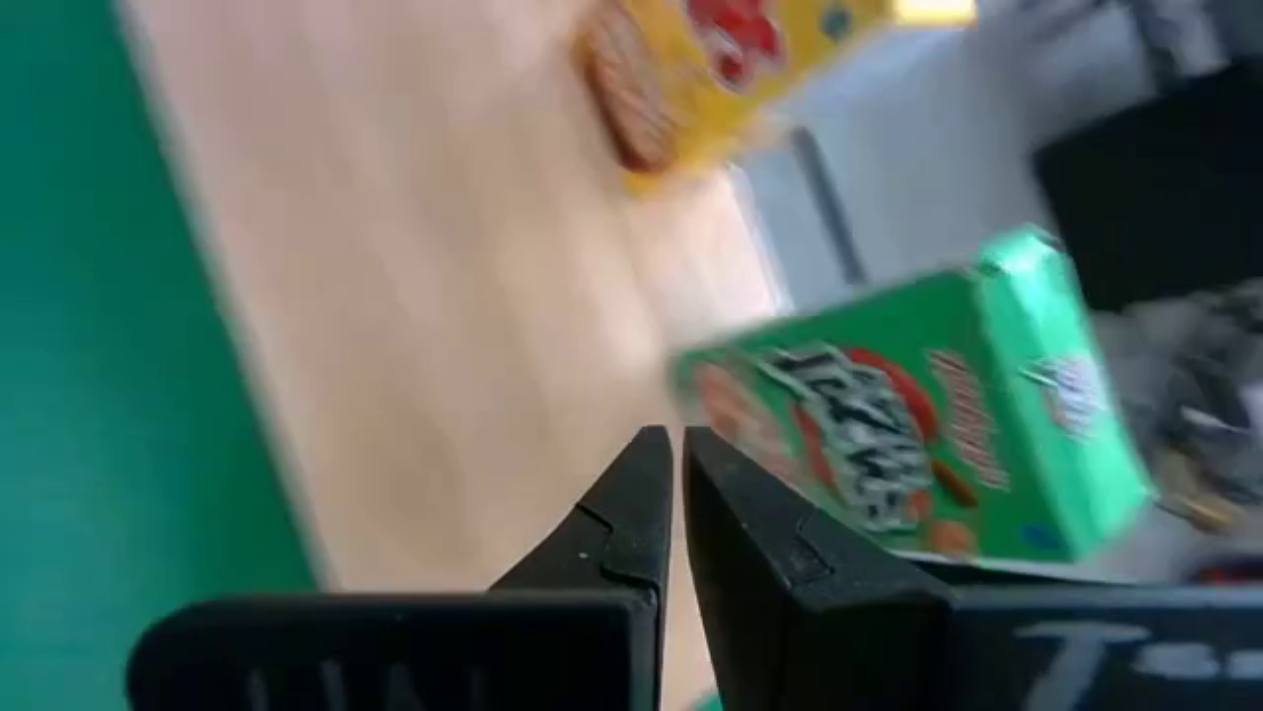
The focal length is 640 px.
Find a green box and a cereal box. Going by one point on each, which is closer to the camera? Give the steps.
Green box: pixel (918, 401), depth ≈ 16.6 cm
Cereal box: pixel (685, 60), depth ≈ 20.4 cm
Compare the depths: 16.6 < 20.4
Answer: green box
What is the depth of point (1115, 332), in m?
2.15
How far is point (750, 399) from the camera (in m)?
0.21
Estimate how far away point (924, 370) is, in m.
0.16
